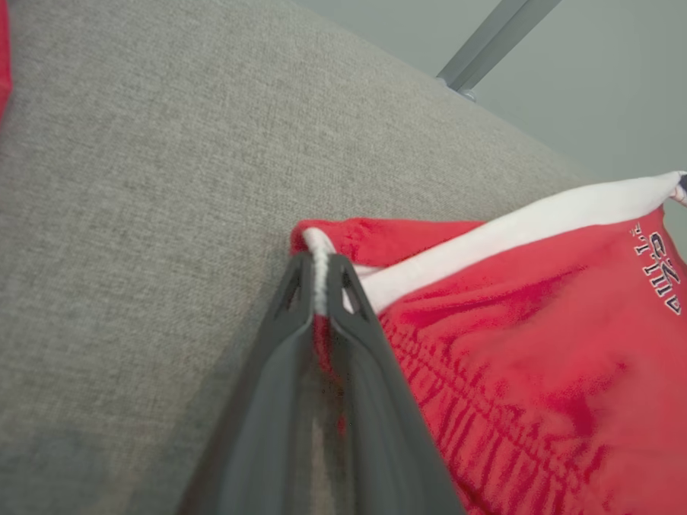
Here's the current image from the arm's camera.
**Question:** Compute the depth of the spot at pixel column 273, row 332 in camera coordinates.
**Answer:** 2.9 in

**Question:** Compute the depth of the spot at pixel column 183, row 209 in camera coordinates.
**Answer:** 4.0 in

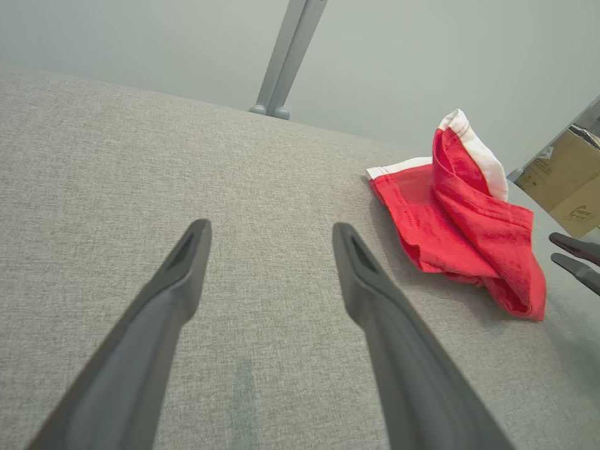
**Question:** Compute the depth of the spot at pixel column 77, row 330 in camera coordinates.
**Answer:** 5.2 in

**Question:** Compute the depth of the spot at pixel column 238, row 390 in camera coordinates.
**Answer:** 5.8 in

